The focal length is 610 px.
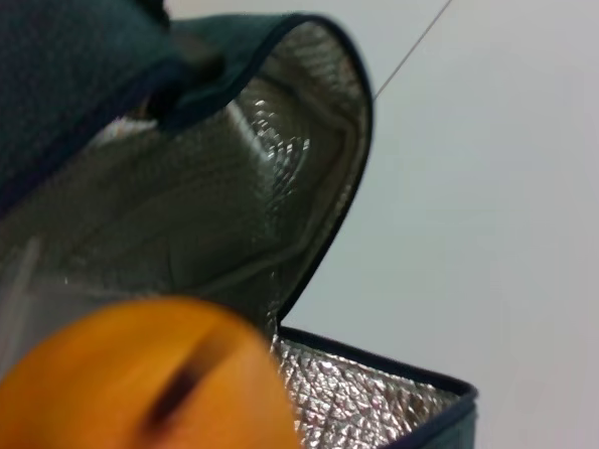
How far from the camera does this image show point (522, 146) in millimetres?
401

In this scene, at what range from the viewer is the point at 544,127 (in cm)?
39.7

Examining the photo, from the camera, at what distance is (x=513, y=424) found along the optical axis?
35.3 cm

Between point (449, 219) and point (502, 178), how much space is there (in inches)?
1.72

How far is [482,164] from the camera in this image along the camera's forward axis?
1.357ft

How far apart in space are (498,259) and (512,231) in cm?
2.0

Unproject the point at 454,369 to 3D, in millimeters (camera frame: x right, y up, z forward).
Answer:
(97, -91, 382)

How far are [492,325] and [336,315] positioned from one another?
0.112 m

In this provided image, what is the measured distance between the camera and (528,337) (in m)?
0.363

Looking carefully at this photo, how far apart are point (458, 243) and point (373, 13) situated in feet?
0.738

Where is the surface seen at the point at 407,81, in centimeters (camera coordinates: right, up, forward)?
(8.4, 11.1, 47.4)

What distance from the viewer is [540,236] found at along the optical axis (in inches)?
14.84

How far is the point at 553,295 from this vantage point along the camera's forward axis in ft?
1.187

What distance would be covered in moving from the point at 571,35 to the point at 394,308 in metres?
0.217

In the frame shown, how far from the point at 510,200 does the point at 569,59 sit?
10.1 centimetres

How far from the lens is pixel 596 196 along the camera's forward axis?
0.365 metres

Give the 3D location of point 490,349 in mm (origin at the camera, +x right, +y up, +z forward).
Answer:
(117, -76, 374)

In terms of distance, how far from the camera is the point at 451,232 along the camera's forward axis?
0.411 meters
